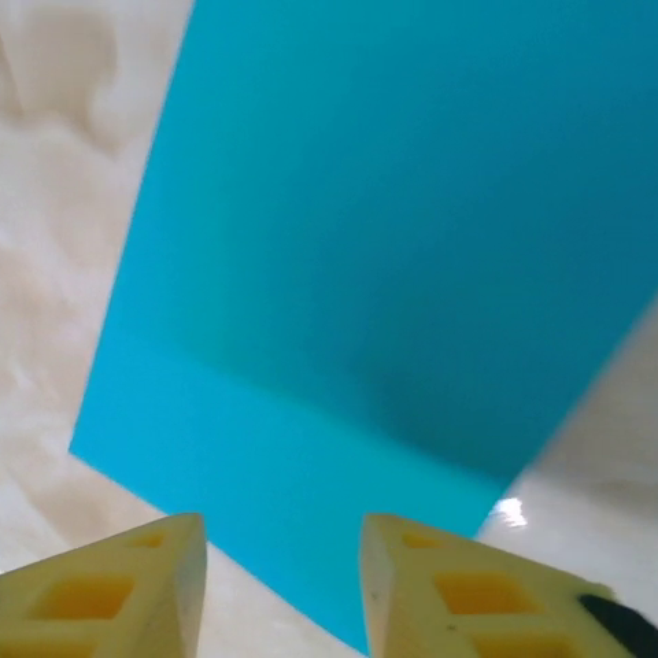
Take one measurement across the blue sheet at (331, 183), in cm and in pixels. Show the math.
Actual size ≈ 9.9 cm
Edge pixels: (174, 74), (598, 369)
Size in the image = √((598 - 174)² + (369 - 74)²) = 517 px
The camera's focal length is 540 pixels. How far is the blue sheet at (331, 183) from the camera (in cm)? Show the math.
Distance from the camera = focal length × actual size / size in the image = 540 × 9.9 / 517 = 10.3 cm
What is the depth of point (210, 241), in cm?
11.5
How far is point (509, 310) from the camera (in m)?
0.099
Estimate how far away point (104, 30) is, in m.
0.110
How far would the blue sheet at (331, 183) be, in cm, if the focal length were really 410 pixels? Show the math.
Distance from the camera = focal length × actual size / size in the image = 410 × 9.9 / 517 = 7.9 cm
